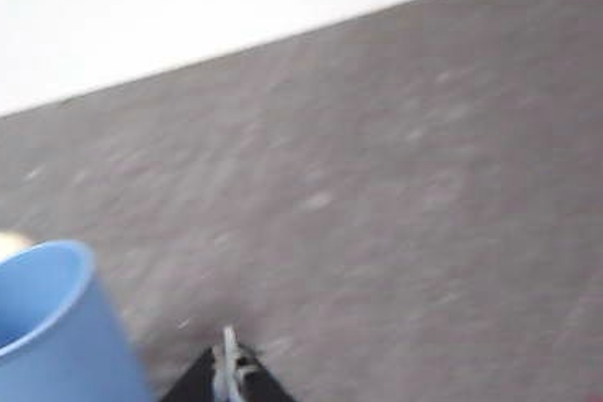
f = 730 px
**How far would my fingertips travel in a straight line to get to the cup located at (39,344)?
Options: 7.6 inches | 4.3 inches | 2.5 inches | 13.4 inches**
7.6 inches

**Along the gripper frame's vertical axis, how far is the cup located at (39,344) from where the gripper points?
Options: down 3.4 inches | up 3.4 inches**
down 3.4 inches

